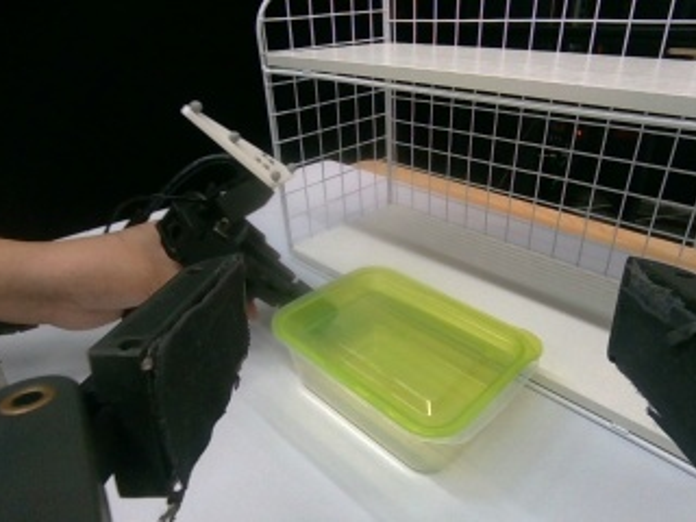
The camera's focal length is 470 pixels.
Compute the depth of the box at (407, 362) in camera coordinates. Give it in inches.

about 12.5 in

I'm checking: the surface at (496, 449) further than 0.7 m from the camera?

no

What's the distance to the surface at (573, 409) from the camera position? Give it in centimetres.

about 29.9 cm

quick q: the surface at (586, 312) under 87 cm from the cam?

yes

